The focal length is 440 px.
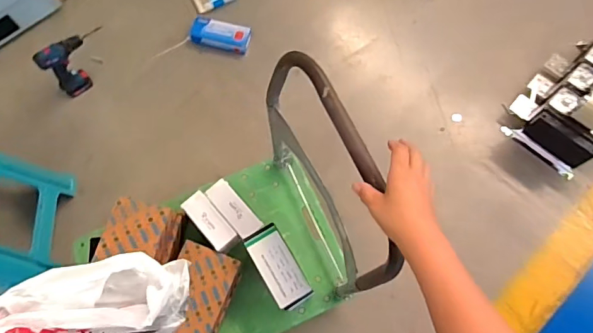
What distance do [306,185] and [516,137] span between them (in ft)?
2.452

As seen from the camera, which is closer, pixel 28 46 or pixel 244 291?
pixel 244 291

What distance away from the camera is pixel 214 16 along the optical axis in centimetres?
162.5

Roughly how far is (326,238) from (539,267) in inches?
25.31

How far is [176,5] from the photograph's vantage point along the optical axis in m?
1.626

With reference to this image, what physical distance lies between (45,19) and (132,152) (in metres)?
0.574

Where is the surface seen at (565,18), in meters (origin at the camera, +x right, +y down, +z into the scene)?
(0.989, -0.544, 1.629)

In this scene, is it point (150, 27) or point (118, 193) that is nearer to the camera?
point (118, 193)

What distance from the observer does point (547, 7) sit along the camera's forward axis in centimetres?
167.1

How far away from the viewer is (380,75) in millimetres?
1552

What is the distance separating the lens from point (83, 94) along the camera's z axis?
1522 millimetres

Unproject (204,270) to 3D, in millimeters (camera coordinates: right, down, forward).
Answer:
(-227, 257, 1095)

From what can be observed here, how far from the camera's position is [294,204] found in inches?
49.65

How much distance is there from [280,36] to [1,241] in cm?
110.4

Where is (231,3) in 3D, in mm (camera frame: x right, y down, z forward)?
(-242, -604, 1639)

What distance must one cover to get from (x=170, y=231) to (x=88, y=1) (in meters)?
1.016

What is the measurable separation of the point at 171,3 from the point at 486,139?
122.0 centimetres

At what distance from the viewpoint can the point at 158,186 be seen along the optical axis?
1.457 m

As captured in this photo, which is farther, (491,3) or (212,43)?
(491,3)

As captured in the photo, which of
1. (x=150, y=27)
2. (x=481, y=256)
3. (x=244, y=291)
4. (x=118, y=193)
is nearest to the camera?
(x=244, y=291)

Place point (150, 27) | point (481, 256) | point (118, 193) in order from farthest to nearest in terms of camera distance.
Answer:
1. point (150, 27)
2. point (118, 193)
3. point (481, 256)

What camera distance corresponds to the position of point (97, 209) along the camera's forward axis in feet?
4.649

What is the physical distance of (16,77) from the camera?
1.531m
